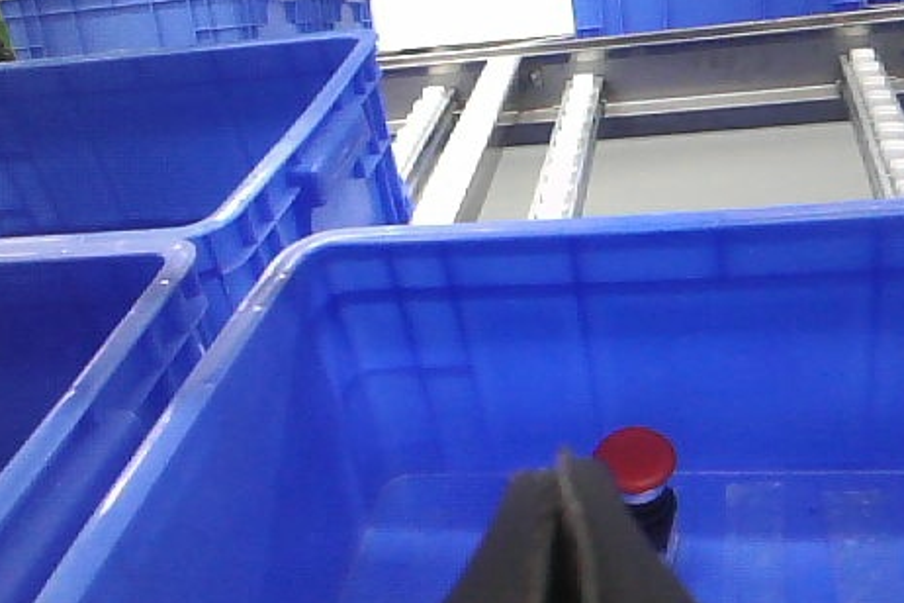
Under 10 inches from my fingertips to the red button located at (x=638, y=455)?
=> No.
